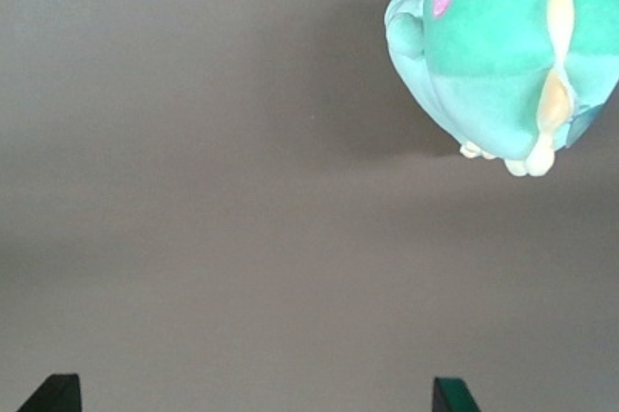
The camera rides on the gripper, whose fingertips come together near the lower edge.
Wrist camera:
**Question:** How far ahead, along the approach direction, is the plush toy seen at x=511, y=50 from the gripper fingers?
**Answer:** ~13.0 centimetres

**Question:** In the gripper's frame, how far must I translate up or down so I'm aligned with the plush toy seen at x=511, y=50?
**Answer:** Up 10.4 centimetres

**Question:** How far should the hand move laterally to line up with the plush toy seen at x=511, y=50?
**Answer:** Right 11.1 centimetres

